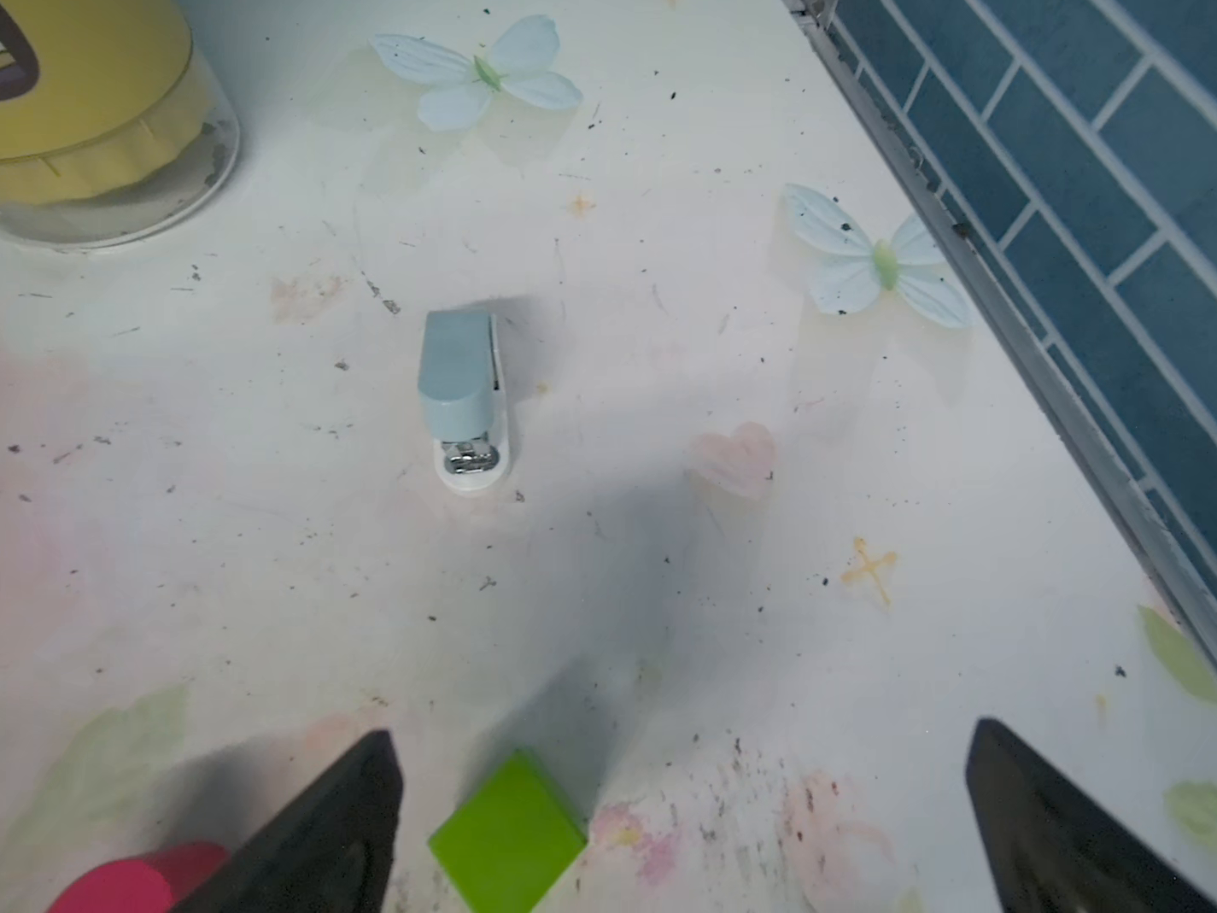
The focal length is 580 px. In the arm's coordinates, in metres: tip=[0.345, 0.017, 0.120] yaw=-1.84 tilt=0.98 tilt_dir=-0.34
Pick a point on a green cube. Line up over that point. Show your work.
Green cube: pixel (511, 839)
Going straight down, the gripper lands at: (635, 756)
Error right in the image ≈ -0.034 m
Error up in the image ≈ -0.020 m
Image right, in the arm's axes = (cos(yaw), sin(yaw)) = (cos(-1.84), sin(-1.84)) = (-0.266, -0.964)
Image up, in the arm's axes = (-sin(yaw), cos(yaw)) = (0.964, -0.266)
Move = error right × image right + error up × image up = -0.034 × (-0.266, -0.964) + (-0.020) × (0.964, -0.266) = (-0.010, 0.038) m
Goal = tip + move = (0.345, 0.017) + (-0.010, 0.038) = (0.335, 0.055) m
Distance to move = √((-0.010)² + 0.038²) = 0.039 m
Lined up already (within 0.02 m)? 0.039 ≥ 0.02, so no
